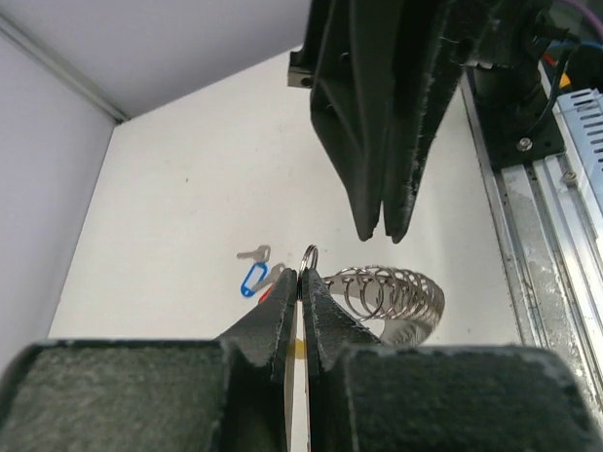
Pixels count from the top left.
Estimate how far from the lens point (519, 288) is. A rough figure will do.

about 353 mm

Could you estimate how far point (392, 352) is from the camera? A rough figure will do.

about 34 mm

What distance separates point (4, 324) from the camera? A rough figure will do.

about 604 mm

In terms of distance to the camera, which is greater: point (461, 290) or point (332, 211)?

point (332, 211)

